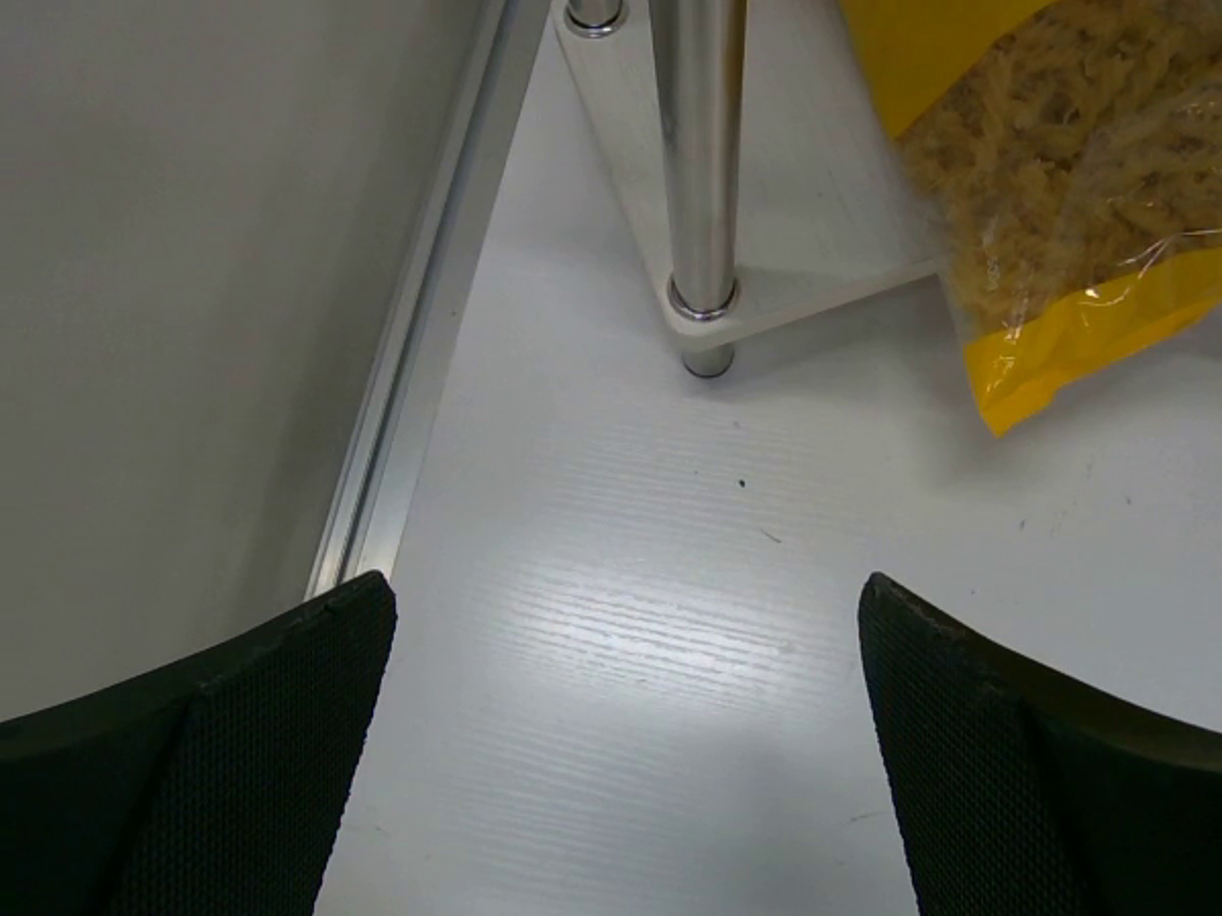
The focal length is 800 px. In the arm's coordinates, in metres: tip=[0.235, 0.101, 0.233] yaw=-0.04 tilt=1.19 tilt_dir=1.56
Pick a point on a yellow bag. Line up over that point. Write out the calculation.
Yellow bag: pixel (1104, 149)
Spot straight below the gripper: (676, 679)
Error right in the image: about 0.165 m
Error up in the image: about 0.183 m
Image right, in the arm's axes = (cos(yaw), sin(yaw)) = (cos(-0.04), sin(-0.04)) = (0.999, -0.040)
Image up, in the arm's axes = (-sin(yaw), cos(yaw)) = (0.040, 0.999)
Move = error right * image right + error up * image up = 0.165 * (0.999, -0.040) + 0.183 * (0.040, 0.999) = (0.172, 0.176) m
Goal = tip + move = (0.235, 0.101) + (0.172, 0.176) = (0.407, 0.277) m
Distance to move = sqrt(0.172^2 + 0.176^2) = 0.246 m
Lined up before the move (within 0.02 m)? 0.246 >= 0.02, so no
